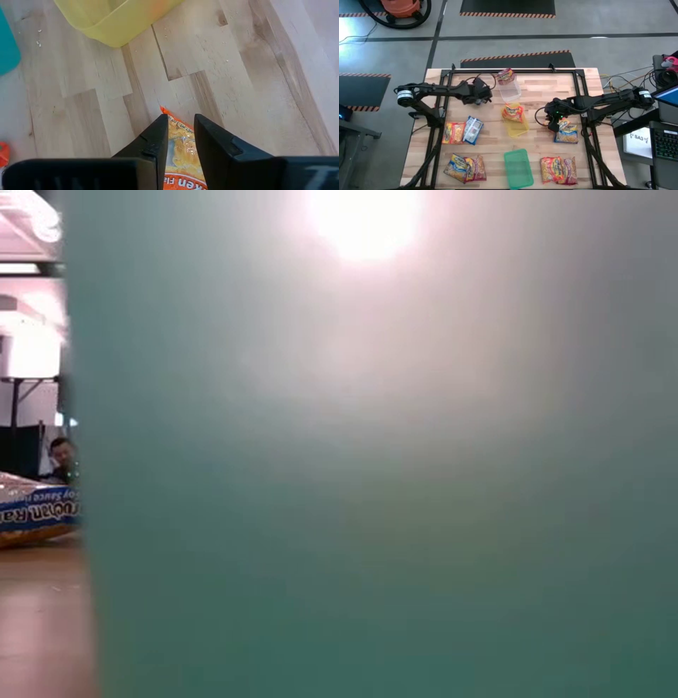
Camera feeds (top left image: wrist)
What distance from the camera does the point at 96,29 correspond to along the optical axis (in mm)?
158

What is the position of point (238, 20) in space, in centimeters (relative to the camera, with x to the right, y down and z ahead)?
(8.2, -8.8, 20.1)

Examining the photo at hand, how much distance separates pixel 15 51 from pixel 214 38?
0.251 metres

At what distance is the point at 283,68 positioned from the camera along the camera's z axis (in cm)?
18.9

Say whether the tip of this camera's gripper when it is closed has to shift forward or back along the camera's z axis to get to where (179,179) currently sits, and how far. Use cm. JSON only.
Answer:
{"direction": "forward", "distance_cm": 4.0}

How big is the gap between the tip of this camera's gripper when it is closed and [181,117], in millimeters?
84

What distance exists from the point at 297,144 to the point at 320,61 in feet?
0.309

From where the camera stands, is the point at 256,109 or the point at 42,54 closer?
the point at 256,109

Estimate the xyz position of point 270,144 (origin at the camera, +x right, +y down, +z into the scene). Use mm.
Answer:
(107, 52, 180)

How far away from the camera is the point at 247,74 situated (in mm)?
192

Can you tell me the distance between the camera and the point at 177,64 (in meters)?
0.202

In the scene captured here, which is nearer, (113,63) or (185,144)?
(185,144)

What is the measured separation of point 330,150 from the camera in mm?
173

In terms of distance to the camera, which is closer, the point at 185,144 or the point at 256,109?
the point at 185,144

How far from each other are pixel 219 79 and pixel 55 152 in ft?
0.684

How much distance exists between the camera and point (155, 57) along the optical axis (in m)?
0.206

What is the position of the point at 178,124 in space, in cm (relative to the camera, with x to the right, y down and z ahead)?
(1.0, 2.9, 16.7)

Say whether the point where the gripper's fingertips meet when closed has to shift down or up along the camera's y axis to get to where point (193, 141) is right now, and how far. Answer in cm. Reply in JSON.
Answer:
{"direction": "down", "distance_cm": 2.4}

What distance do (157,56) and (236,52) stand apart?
91 mm

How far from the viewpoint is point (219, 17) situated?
20.4 centimetres

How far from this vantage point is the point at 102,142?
0.199 m

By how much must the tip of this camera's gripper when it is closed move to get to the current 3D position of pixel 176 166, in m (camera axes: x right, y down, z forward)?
(-0.004, 0.044, 0.042)

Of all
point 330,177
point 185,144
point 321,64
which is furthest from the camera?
point 321,64

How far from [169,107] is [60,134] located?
5.28 inches

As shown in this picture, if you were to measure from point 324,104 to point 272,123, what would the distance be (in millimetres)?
57

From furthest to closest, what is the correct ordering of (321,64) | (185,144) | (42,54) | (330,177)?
1. (42,54)
2. (321,64)
3. (185,144)
4. (330,177)

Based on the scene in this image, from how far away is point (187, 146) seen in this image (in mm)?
156
